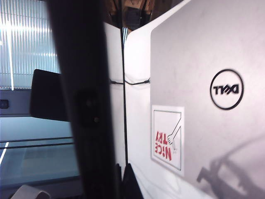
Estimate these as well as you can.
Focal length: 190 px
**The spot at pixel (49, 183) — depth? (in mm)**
The camera is 2989 millimeters from the spot at pixel (49, 183).

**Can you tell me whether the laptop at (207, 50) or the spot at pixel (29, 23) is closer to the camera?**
the laptop at (207, 50)

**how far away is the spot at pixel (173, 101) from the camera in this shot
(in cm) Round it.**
About 27 centimeters.

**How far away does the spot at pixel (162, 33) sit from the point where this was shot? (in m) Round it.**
0.30 meters.

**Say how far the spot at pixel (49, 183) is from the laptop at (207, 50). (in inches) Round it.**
About 135 inches, straight-line.

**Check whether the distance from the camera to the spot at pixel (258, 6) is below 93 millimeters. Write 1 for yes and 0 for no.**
0

